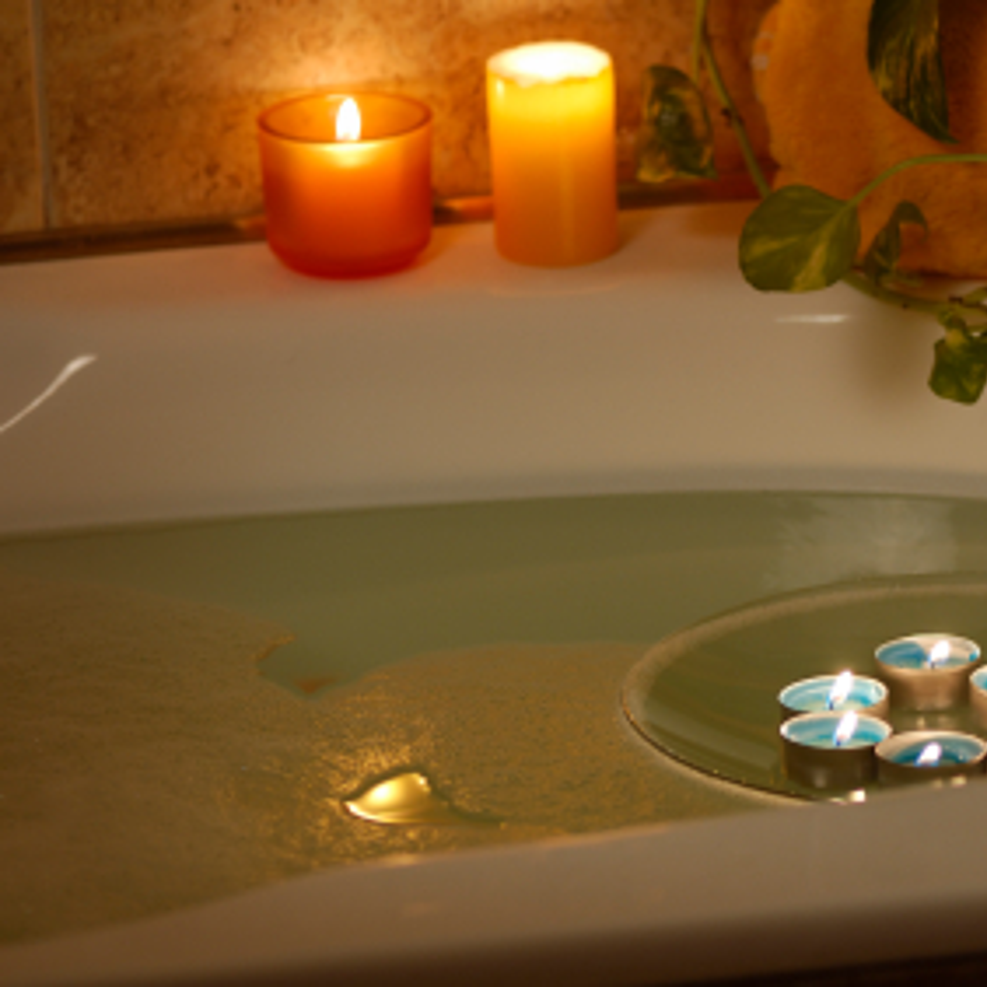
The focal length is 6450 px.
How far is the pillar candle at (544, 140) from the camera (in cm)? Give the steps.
Endpoints: (549, 41), (554, 267)
True size ≈ 8.9 cm
Size in pixels = sqrt((554 - 549)^2 + (267 - 41)^2) = 226 px
Depth = focal length * true size / size in pixels = 6450 * 8.9 / 226 = 254.0 cm
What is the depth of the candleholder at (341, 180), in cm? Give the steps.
Endpoints: (345, 93), (345, 277)
True size ≈ 7.3 cm
Size in pixels = 277 - 93 = 184 px
Depth = focal length * true size / size in pixels = 6450 * 7.3 / 184 = 255.9 cm
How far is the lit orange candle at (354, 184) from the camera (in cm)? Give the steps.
Endpoints: (344, 93), (344, 277)
True size ≈ 7.3 cm
Size in pixels = 277 - 93 = 184 px
Depth = focal length * true size / size in pixels = 6450 * 7.3 / 184 = 255.9 cm
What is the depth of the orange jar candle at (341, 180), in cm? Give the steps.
Endpoints: (345, 93), (345, 277)
True size ≈ 7.3 cm
Size in pixels = 277 - 93 = 184 px
Depth = focal length * true size / size in pixels = 6450 * 7.3 / 184 = 255.9 cm
